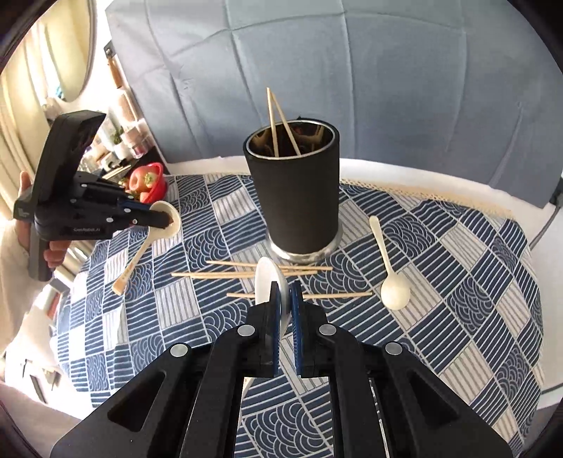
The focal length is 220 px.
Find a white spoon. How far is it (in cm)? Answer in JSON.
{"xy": [396, 290], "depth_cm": 23.7}
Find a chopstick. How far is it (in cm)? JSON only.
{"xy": [215, 263], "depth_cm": 32.6}
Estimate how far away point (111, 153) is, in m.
0.554
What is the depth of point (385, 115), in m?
0.324
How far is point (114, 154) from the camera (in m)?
0.553
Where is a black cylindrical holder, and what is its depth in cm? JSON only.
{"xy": [296, 188], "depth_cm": 21.4}
